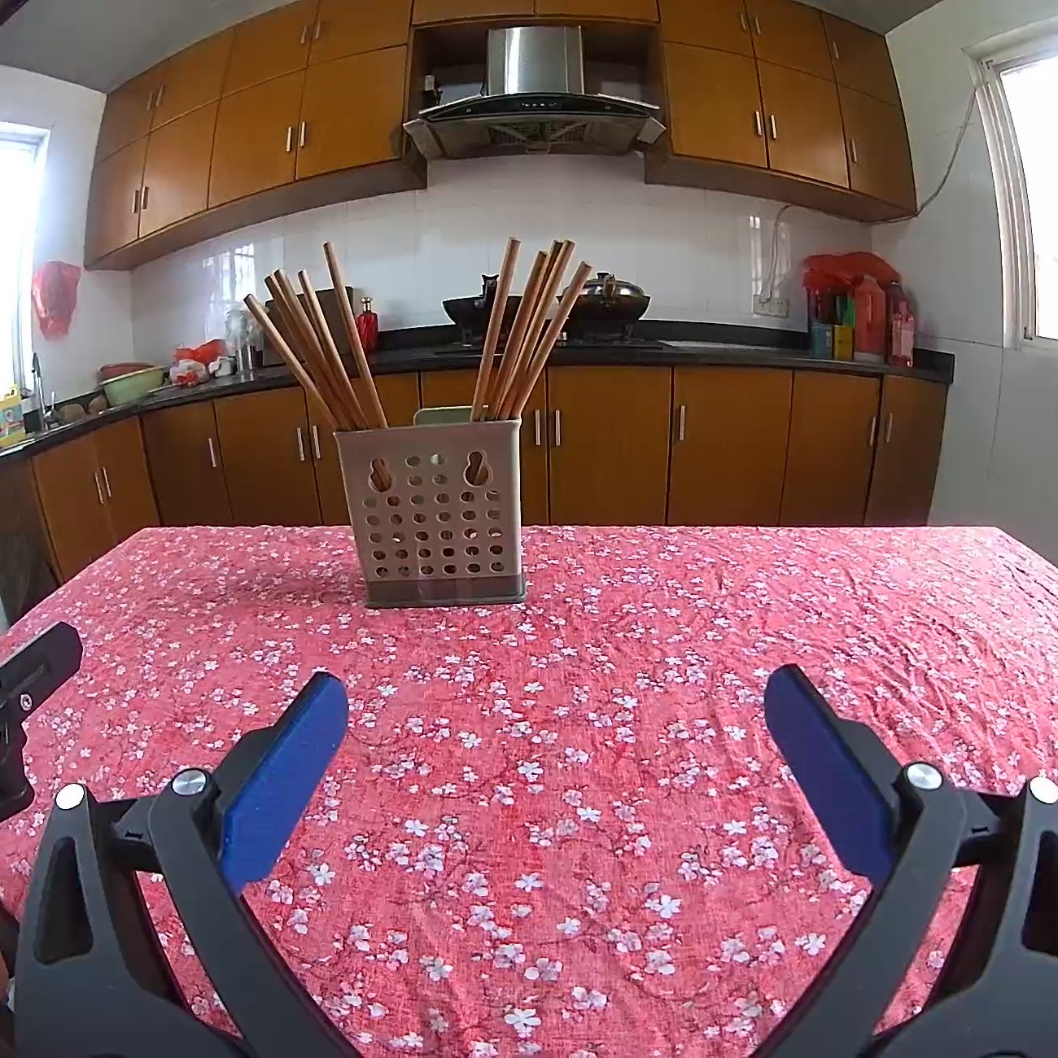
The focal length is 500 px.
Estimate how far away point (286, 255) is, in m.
1.720
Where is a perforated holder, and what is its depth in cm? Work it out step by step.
Location: (434, 501)
Opposite edges: (351, 518), (519, 510)
Span in the image = sqrt((519 - 351)^2 + (518 - 510)^2) = 168 px
Physical span ≈ 12.7 cm
Distance from the camera = focal length * physical span / span in the image = 500 * 12.7 / 168 = 37.8 cm
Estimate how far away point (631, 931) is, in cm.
15.1
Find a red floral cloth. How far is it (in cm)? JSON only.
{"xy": [560, 842], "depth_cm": 19.5}
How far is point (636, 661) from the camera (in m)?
0.323
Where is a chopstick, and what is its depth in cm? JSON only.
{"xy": [478, 387], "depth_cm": 31.7}
